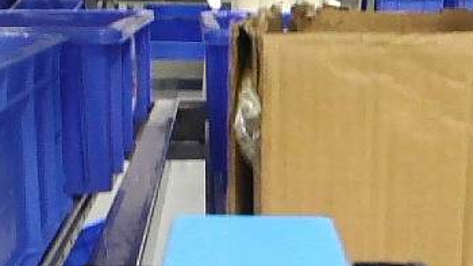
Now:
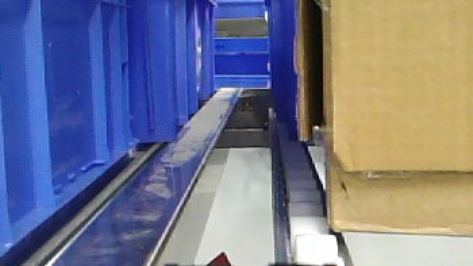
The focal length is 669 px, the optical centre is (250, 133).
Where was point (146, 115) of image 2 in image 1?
[80, 168]
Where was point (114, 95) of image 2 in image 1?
[47, 168]
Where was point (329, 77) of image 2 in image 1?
hidden
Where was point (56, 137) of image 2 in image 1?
out of view
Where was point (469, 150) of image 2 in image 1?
out of view
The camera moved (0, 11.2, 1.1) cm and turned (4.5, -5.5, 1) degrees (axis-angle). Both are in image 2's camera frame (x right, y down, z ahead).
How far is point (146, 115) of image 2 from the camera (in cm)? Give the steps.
In image 1: (80, 168)
Lens distortion: small
With the camera's turn undone = (80, 168) rotated by (-4.5, 5.5, -1) degrees = (147, 222)
Parallax in y = 222 − 115 = 107 px
Pixels from centre = 222 − 133 = 89 px
Depth = (focal length × move down − pixels from centre × move ahead) ÷ parallax = (669 × 11.2 − 89 × 1.1) ÷ 107 = (7492.8 − 97.9) ÷ 107 = 7394.9 ÷ 107 = 69.1 cm
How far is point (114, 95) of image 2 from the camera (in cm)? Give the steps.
In image 1: (47, 168)
Lens distortion: small
With the camera's turn undone = (47, 168) rotated by (-4.5, 5.5, -1) degrees = (115, 223)
Parallax in y = 223 − 95 = 128 px
Pixels from centre = 223 − 133 = 90 px
Depth = (focal length × move down − pixels from centre × move ahead) ÷ parallax = (669 × 11.2 − 90 × 1.1) ÷ 128 = (7492.8 − 99) ÷ 128 = 7393.8 ÷ 128 = 57.8 cm
